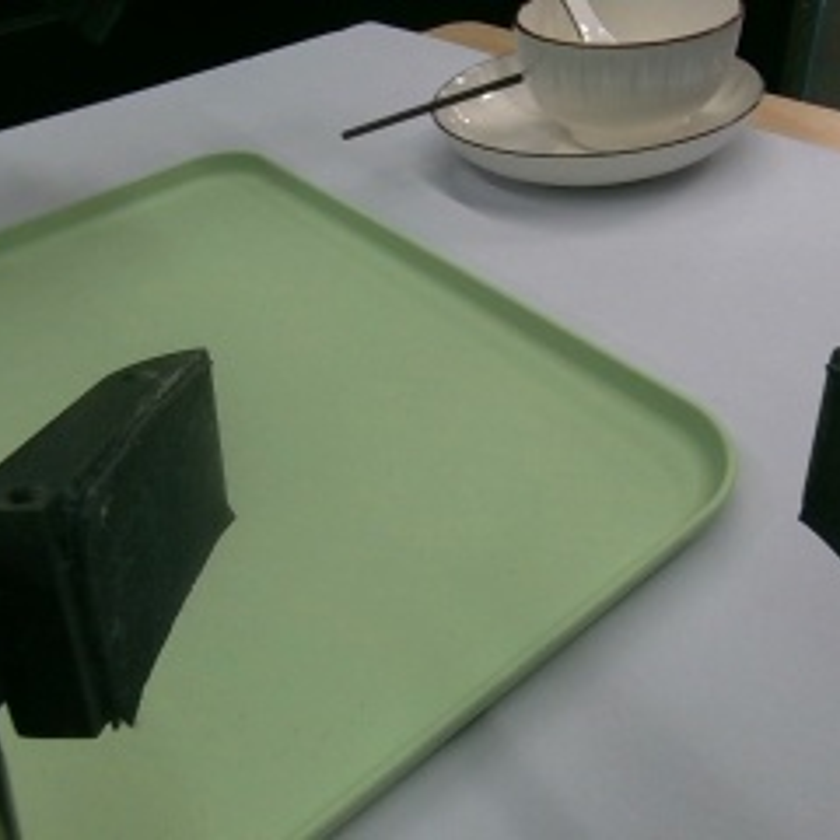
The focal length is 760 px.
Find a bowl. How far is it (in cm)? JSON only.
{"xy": [621, 89], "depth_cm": 36.0}
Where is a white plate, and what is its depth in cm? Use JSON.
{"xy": [540, 166], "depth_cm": 36.8}
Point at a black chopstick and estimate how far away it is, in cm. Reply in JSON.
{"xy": [435, 103], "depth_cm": 42.3}
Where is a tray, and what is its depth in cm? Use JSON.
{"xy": [474, 474], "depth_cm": 24.9}
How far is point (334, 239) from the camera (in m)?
0.376
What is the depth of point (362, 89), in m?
0.555
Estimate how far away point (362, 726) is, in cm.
18.9
